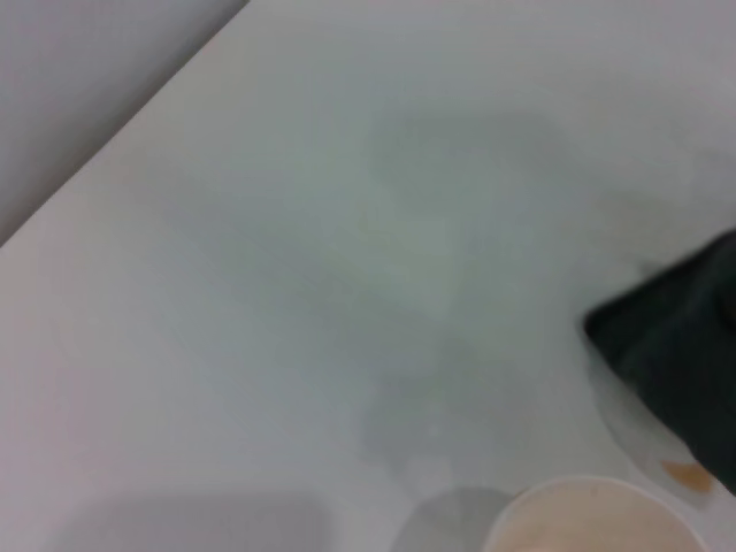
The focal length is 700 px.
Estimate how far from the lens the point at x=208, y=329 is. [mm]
329mm

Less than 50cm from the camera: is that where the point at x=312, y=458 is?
Yep

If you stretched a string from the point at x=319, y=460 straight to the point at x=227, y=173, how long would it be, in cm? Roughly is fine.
16cm

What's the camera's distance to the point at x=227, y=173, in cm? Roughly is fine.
37cm

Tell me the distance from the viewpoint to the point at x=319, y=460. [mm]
300mm

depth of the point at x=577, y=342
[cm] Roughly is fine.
33cm

